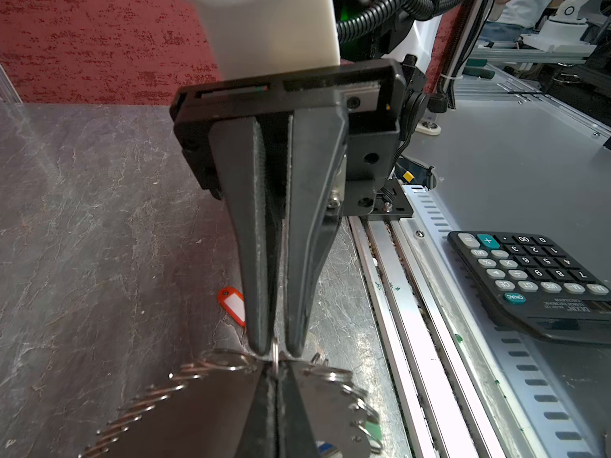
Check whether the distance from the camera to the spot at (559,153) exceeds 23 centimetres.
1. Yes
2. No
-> 1
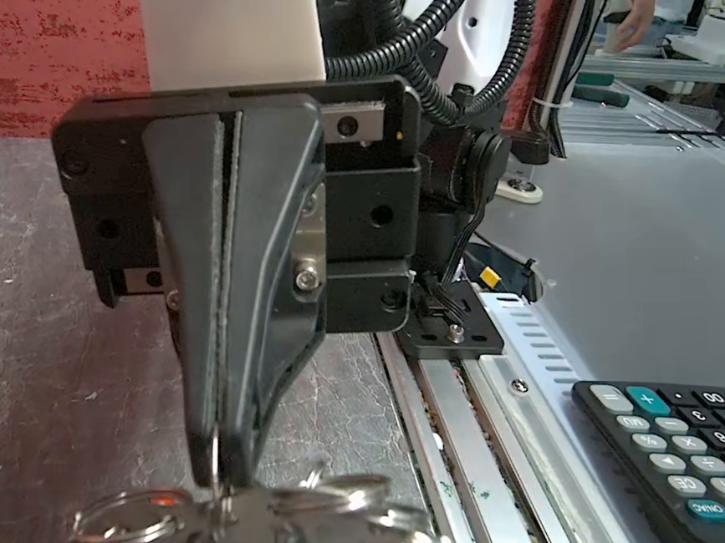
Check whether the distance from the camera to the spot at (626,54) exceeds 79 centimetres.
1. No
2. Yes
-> 2
